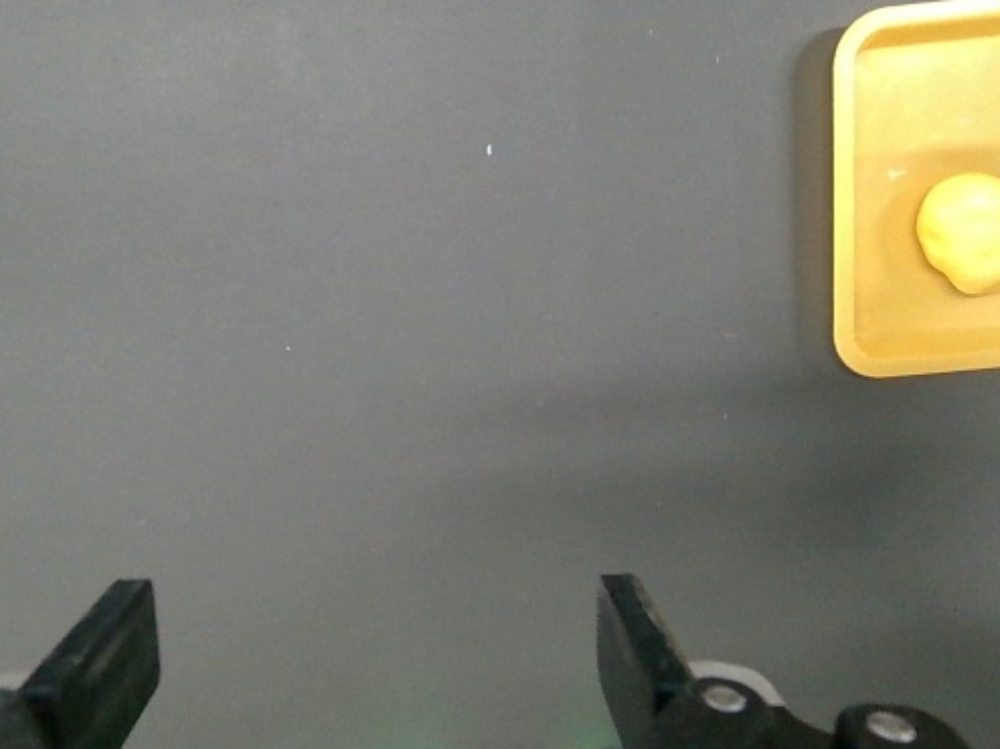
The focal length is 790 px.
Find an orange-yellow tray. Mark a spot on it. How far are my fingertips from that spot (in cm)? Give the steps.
Where the fingertips would meet: at (380, 631), depth ≈ 16.4 cm
Orange-yellow tray: at (946, 88), depth ≈ 56.7 cm
Ahead = object depth − fingertip depth = 56.7 − 16.4 = 40.3 cm
Right of the fingertips ≈ 38.7 cm
Down from the fingertips ≈ -24.2 cm
Total distance = √(ahead² + right² + down²) = √(40.3² + 38.7² + (-24.2)²) = 60.9 cm
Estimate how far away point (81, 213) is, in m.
0.606
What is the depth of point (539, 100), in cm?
57.9
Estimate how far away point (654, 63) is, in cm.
57.2
